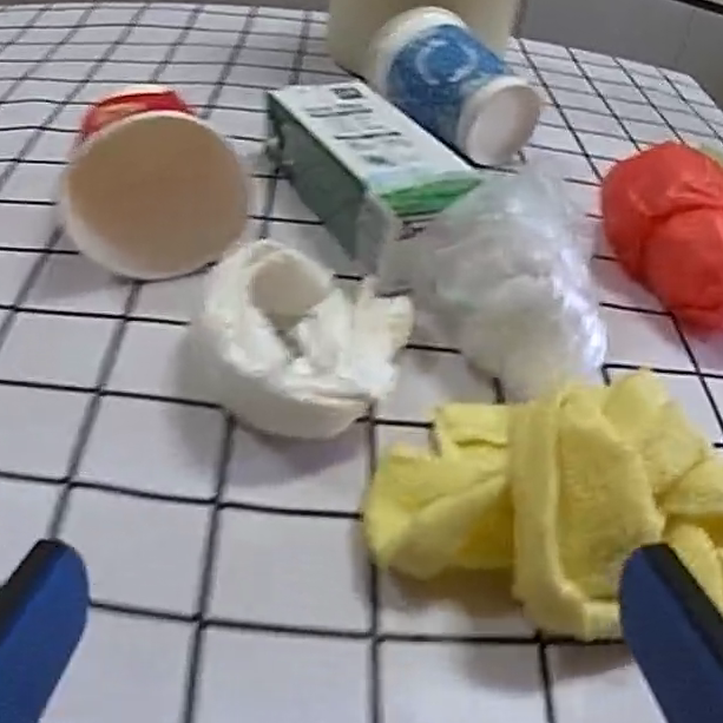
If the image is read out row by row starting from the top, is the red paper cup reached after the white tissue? no
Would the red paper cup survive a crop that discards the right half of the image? yes
